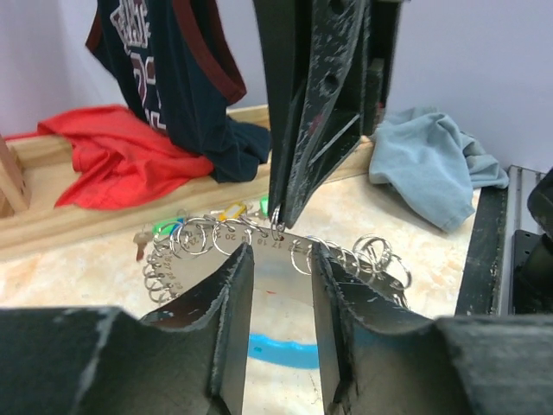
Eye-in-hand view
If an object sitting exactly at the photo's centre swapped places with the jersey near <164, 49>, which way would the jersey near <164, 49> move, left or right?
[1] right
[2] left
[1]
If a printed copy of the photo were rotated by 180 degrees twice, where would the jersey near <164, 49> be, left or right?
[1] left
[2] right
[1]
